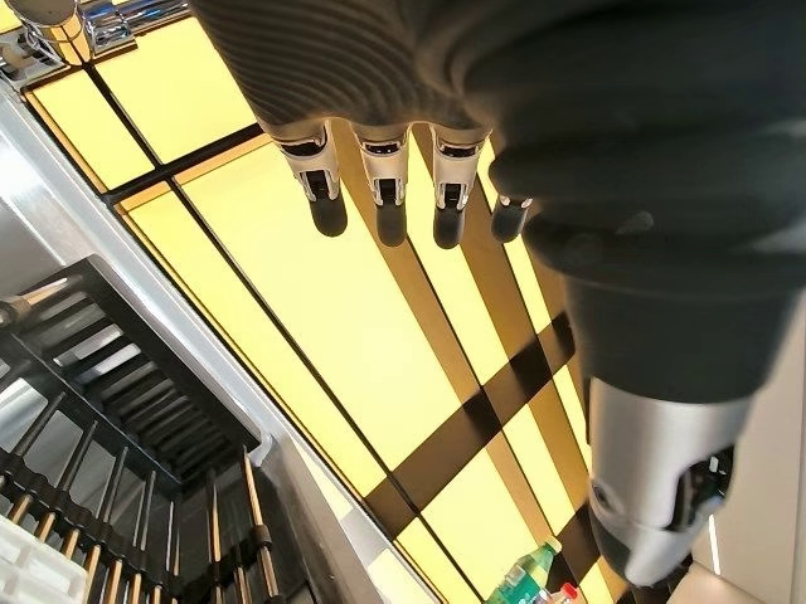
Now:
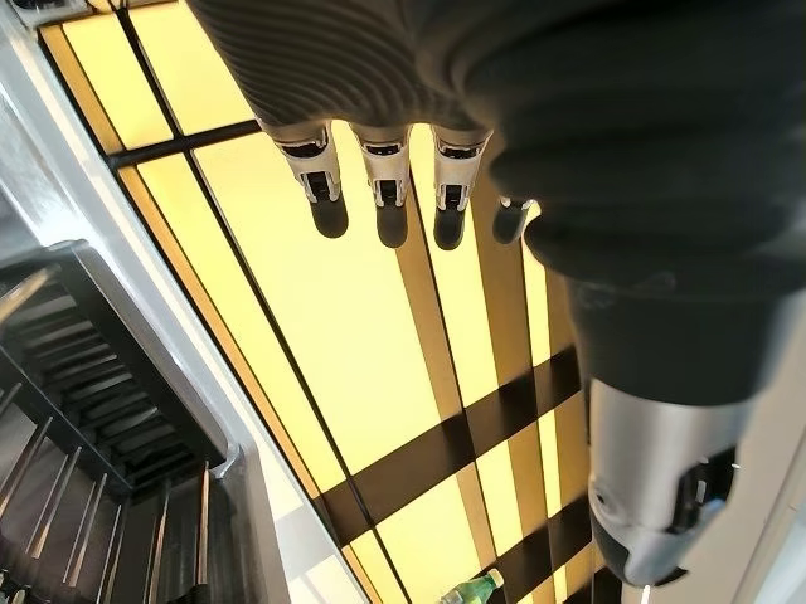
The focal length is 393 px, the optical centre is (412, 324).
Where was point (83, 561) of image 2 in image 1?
[148, 537]
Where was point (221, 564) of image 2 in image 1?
[276, 526]
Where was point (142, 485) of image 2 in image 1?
[189, 478]
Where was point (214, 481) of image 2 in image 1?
[255, 467]
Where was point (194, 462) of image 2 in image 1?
[232, 448]
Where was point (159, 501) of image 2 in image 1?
[207, 490]
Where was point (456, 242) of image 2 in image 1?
on the gripper
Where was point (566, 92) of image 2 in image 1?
on the gripper
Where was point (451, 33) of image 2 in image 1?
on the gripper
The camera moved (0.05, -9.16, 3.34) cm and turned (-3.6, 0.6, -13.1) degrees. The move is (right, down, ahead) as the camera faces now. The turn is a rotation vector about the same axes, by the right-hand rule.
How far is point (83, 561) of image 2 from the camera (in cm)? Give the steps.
Match in image 1: (148, 537)
Lens distortion: small
With the camera's turn undone = (148, 537) rotated by (3.6, -0.6, 13.1) degrees = (111, 444)
Disparity in y = 444 - 561 = -117 px
Pixels from centre = 444 - 324 = 120 px
Depth = (focal length * move down - pixels from centre * move ahead) / disparity = (393 * (-9.16) - 120 * 3.34) / (-117) = (-3599.88 - 400.8) / (-117) = -4000.68 / (-117) = 34.2 cm
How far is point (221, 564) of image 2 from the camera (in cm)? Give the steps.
Match in image 1: (276, 526)
Lens distortion: small
With the camera's turn undone = (276, 526) rotated by (3.6, -0.6, 13.1) degrees = (237, 461)
Disparity in y = 461 - 564 = -103 px
Pixels from centre = 461 - 324 = 137 px
Depth = (focal length * move down - pixels from centre * move ahead) / disparity = (393 * (-9.16) - 137 * 3.34) / (-103) = (-3599.88 - 457.58) / (-103) = -4057.46 / (-103) = 39.4 cm
